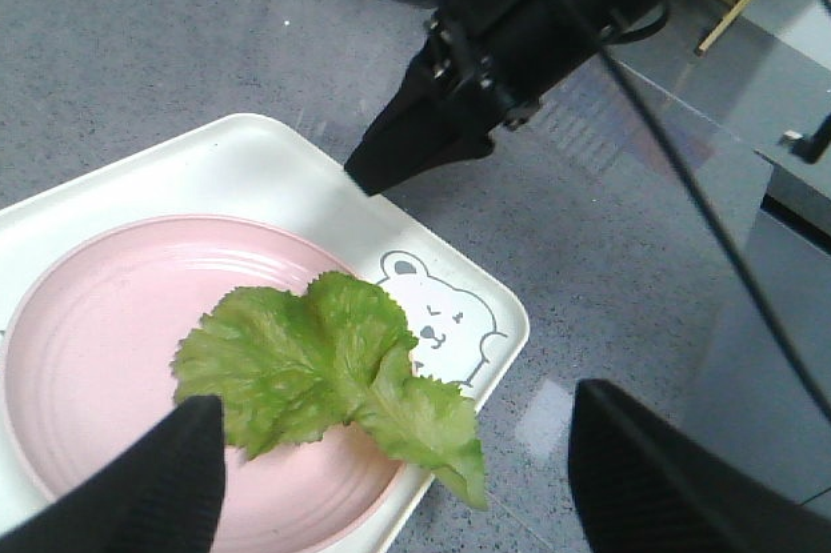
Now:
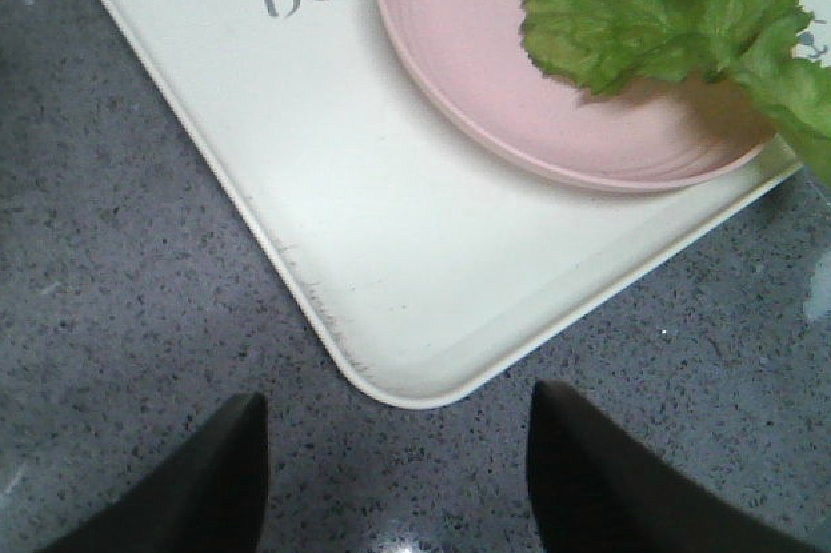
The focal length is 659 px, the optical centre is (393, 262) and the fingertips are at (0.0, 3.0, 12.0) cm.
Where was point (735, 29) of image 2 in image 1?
[364, 358]
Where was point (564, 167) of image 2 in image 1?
[233, 546]
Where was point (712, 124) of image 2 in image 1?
[363, 446]
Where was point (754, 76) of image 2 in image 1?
[380, 413]
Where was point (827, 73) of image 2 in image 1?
[438, 387]
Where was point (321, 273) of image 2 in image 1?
out of view
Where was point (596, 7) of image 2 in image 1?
[243, 363]
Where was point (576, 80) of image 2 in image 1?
[234, 440]
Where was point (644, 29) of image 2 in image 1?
[289, 374]
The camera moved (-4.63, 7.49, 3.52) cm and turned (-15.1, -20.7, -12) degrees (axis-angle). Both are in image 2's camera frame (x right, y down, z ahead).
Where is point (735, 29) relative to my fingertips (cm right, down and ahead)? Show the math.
Same point in image 1: (364, 358)
Lens distortion: small
With the camera's turn undone = (364, 358) rotated by (15.1, 20.7, 12) degrees = (607, 201)
Shift in y = 201 - 29 = 172 px
Pixels from centre = 201 - 262 = -61 px
Depth = (focal length · move down - pixels from centre · move ahead) / shift = (659 · 7.49 - (-61) · 3.52) / 172 = (4935.91 - (-214.72)) / 172 = 5150.63 / 172 = 29.9 cm
Right of the camera ≈ 15.3 cm
Down from the camera ≈ -10.5 cm
Offset = (right, down, depth) - fingertips = (15.3, -10.5, 29.9) - (0.0, 3.0, 12.0) = (15.3, -13.5, 17.9) cm
Would closing now pinch that exact spot? no
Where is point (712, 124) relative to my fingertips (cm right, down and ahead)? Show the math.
Same point in image 1: (363, 446)
Lens distortion: small
With the camera's turn undone = (363, 446) rotated by (15.1, 20.7, 12) degrees = (584, 286)
Shift in y = 286 - 124 = 162 px
Pixels from centre = 286 - 262 = 24 px
Depth = (focal length · move down - pixels from centre · move ahead) / shift = (659 · 7.49 - 24 · 3.52) / 162 = (4935.91 - 84.48) / 162 = 4851.43 / 162 = 29.9 cm
Right of the camera = (x - centre x) · depth / focal length = (712 - 393) · 29.9 / 659 = 14.5 cm
Down from the camera = (y - centre y) · depth / focal length = (124 - 262) · 29.9 / 659 = -6.3 cm
Offset = (right, down, depth) - fingertips = (14.5, -6.3, 29.9) - (0.0, 3.0, 12.0) = (14.5, -9.3, 17.9) cm
Would closing now pinch that exact spot? no
